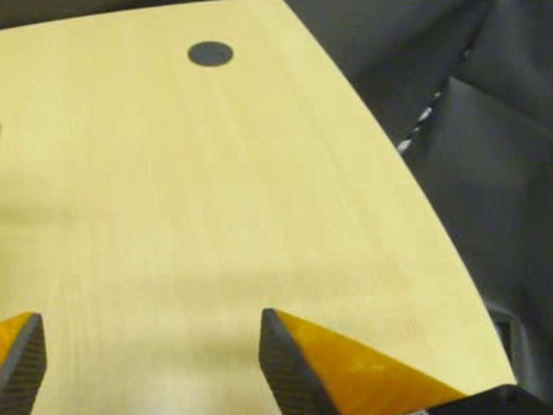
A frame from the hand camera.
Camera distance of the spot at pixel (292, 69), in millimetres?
The depth is 495 millimetres.

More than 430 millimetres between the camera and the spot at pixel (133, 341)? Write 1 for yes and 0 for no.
0

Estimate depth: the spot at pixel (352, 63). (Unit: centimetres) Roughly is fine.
I'd say 78 centimetres.

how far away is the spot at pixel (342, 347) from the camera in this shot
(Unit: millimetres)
Roughly 133 millimetres from the viewpoint.

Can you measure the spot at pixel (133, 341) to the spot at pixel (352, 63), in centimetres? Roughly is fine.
Best guess: 67 centimetres.

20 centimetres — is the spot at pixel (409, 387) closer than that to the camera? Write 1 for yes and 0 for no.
1

